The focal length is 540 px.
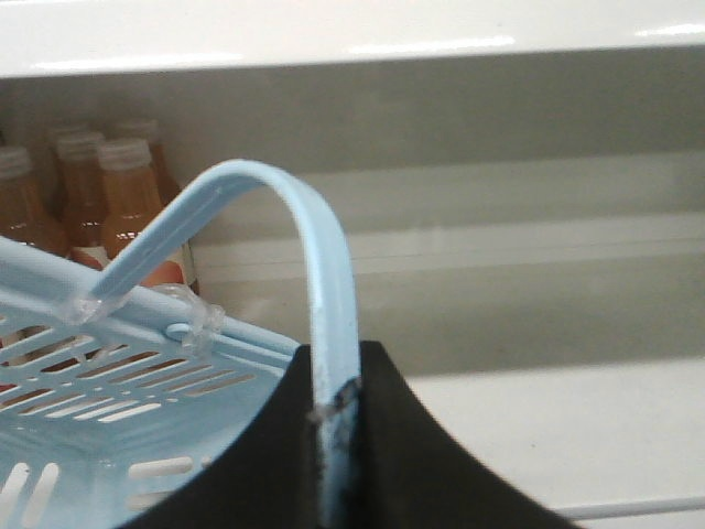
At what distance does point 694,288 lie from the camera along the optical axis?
0.600 meters

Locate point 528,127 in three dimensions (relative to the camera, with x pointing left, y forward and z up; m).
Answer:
(-0.206, 0.598, 0.123)

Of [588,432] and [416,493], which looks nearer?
[416,493]

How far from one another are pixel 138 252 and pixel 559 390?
15.92 inches

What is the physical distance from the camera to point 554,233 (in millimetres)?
647

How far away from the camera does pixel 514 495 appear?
0.220 ft

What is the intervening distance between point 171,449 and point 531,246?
1.584 feet

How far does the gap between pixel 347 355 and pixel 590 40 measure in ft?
0.654

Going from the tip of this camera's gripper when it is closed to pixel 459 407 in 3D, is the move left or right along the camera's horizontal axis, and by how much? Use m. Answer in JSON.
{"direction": "right", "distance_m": 0.096}

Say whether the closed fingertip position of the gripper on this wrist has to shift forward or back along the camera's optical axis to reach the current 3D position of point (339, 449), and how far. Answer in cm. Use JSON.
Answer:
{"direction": "back", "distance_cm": 3.5}

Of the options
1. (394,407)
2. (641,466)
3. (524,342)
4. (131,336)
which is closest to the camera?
(394,407)

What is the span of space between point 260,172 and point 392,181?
0.510 meters

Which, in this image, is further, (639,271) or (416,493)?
(639,271)

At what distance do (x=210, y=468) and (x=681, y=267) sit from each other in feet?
2.316

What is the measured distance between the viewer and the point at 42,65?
8.03 inches

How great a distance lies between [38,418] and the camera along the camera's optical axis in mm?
288

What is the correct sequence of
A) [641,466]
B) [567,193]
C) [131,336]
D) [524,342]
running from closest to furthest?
[131,336] → [641,466] → [524,342] → [567,193]

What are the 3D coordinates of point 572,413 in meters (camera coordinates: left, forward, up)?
(-0.181, 0.427, -0.136)

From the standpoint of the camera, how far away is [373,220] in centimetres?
63.4

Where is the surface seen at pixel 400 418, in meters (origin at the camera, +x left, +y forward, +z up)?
(-0.009, 0.085, -0.028)

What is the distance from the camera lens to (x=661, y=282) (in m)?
0.611

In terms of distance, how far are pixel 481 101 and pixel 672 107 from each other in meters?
0.214

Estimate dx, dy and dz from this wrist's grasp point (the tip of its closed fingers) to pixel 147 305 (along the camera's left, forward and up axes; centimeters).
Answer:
(6.4, 6.0, 0.8)

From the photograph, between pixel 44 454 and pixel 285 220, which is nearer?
pixel 44 454

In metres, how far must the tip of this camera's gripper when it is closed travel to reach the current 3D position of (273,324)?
0.435

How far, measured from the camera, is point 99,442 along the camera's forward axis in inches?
12.61

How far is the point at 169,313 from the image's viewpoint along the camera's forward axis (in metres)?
0.187
